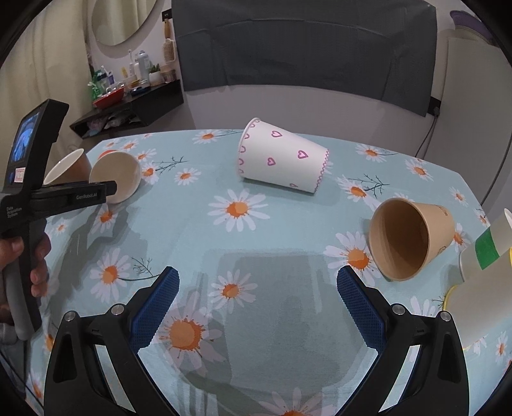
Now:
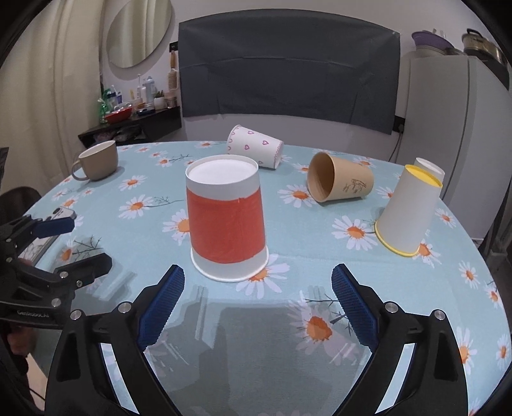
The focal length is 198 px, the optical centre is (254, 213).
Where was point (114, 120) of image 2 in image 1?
[104, 104]
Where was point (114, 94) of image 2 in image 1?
[104, 75]
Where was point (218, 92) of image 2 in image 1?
[224, 61]
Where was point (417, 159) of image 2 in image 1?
[505, 216]
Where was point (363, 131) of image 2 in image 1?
[396, 110]
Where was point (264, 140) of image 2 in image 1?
[301, 150]
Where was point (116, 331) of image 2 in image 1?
on the gripper
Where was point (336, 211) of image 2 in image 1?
[403, 287]
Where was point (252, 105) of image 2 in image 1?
[266, 75]
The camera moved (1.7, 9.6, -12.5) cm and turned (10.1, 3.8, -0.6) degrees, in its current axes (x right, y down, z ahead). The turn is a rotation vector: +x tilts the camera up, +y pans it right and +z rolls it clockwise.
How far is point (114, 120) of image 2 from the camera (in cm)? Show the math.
In image 1: (104, 104)
Lens distortion: too large to triangulate
Depth by eye: about 76.7 cm
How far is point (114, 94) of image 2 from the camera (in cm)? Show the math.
In image 1: (104, 75)
Lens distortion: too large to triangulate
Depth by eye: about 85.1 cm
